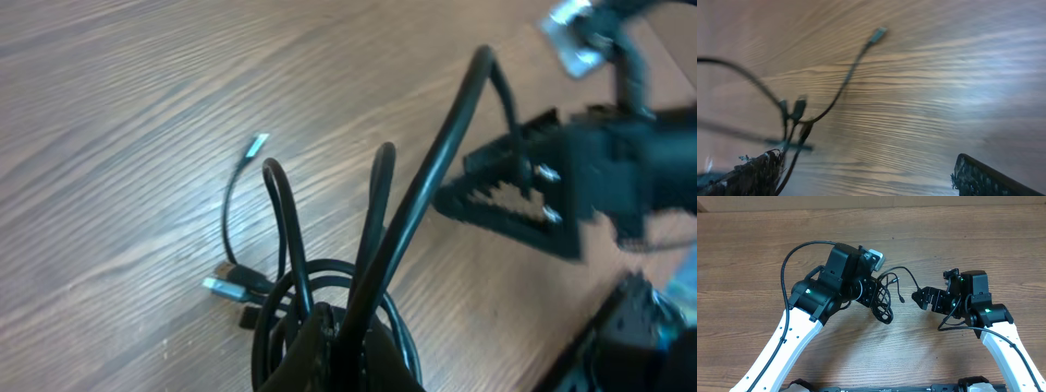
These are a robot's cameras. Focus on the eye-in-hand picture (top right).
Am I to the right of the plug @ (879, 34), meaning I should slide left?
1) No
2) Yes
1)
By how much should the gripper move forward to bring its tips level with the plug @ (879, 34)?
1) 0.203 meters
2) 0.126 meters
1)
